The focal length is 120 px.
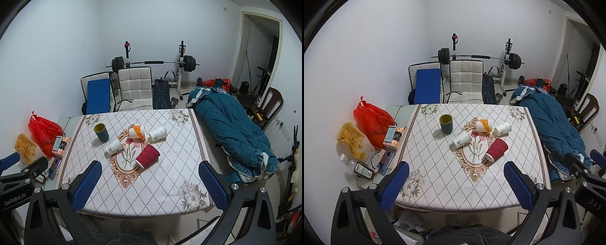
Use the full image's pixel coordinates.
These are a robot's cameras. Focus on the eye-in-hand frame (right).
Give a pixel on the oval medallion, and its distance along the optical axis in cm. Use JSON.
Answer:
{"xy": [474, 149], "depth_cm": 63.2}

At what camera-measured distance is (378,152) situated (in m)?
0.624

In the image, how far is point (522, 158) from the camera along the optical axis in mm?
575

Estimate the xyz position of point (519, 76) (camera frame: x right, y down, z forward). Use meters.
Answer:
(1.541, -1.234, 2.295)

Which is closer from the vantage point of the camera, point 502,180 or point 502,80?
point 502,180

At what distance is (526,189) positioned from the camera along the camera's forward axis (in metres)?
0.066

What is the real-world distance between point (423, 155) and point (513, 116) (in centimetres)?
66.9

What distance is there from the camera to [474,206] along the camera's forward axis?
442mm

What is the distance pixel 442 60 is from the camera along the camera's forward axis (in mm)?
1760

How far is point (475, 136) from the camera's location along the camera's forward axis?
684 millimetres

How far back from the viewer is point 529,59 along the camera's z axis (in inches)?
73.29

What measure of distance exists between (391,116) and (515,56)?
2165mm

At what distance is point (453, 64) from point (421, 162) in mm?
1143

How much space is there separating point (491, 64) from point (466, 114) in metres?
1.974

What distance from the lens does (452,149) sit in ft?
2.087

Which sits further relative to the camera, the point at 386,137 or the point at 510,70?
the point at 510,70

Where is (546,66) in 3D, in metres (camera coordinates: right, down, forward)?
(2.215, -1.492, 1.885)

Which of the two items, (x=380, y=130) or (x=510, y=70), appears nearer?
(x=380, y=130)
